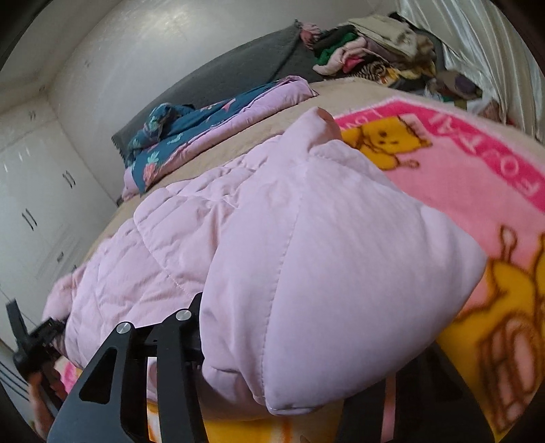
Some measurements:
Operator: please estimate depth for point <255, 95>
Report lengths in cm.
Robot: 103.0 cm.
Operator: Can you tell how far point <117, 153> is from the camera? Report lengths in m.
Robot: 1.904 m.
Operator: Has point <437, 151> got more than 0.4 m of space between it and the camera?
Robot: No.
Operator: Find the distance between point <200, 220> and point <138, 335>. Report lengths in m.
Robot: 0.125 m.
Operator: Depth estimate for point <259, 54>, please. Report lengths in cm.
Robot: 136.8 cm.
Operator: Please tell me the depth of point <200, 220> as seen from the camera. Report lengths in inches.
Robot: 7.1 in.
